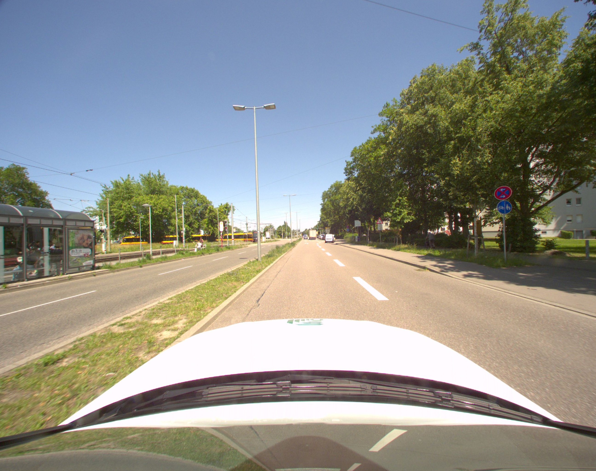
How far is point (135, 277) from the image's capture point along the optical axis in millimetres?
9918

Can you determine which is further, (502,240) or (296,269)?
(502,240)

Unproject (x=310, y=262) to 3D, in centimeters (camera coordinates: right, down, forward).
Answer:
(49, 162, 1317)

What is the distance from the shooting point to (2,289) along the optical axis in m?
7.65

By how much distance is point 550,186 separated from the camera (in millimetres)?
14037

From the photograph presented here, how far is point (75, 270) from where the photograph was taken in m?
11.9

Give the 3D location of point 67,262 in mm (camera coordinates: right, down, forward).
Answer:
(-10699, 1298, 10164)

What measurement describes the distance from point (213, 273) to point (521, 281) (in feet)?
36.7

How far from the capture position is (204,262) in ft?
51.3

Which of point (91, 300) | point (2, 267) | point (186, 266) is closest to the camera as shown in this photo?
point (91, 300)

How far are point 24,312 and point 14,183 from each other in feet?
271

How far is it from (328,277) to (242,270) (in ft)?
12.3

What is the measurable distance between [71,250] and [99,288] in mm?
4507

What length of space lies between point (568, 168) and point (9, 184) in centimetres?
9527

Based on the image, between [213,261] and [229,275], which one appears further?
[213,261]

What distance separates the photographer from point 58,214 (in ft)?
33.4

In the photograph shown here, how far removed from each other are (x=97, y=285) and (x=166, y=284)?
302 centimetres

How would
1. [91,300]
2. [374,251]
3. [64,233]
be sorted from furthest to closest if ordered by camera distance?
1. [374,251]
2. [64,233]
3. [91,300]

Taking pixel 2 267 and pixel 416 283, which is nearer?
pixel 416 283

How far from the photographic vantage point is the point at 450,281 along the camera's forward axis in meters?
7.33

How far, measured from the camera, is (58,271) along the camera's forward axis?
10.0m

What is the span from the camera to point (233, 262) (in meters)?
14.7

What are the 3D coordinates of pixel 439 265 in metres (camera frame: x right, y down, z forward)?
(6.09, 1.40, 9.91)
